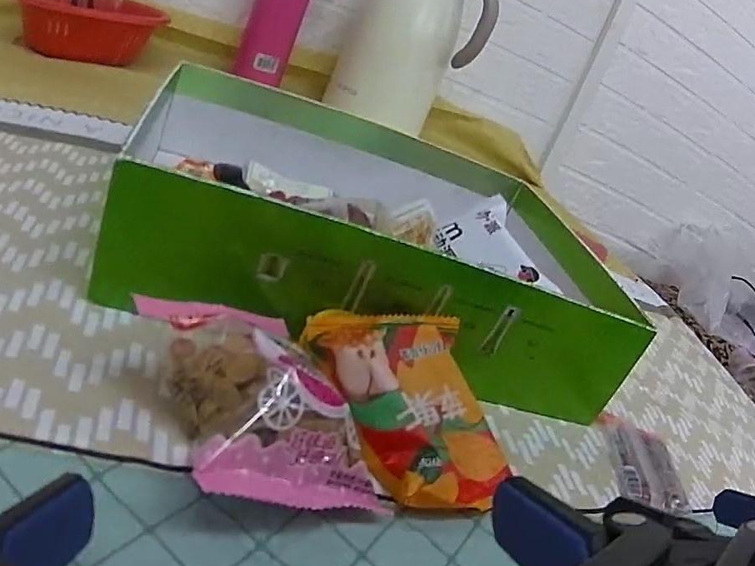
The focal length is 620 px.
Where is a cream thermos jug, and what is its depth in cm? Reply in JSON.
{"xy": [395, 57], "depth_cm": 68.0}
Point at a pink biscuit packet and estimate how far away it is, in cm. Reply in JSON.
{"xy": [270, 429], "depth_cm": 18.3}
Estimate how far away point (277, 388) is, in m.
0.186
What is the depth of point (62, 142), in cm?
39.2
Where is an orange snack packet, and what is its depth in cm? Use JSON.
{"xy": [427, 444], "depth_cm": 23.5}
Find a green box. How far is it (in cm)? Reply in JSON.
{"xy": [177, 236], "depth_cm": 24.7}
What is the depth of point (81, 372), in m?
0.227
